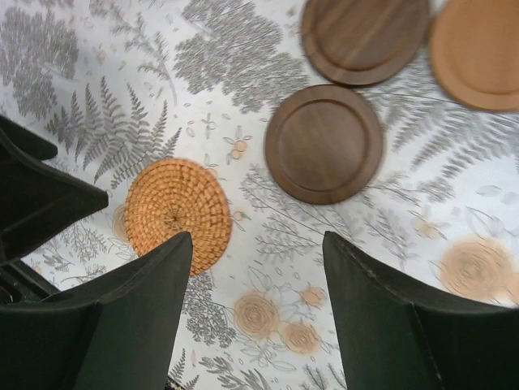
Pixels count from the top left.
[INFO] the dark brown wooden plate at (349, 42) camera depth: 22.8 centimeters
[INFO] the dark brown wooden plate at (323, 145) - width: 8.7 centimeters
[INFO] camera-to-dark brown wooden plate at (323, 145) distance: 24.0 centimeters
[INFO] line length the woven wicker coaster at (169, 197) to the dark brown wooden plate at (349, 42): 19.2 centimeters
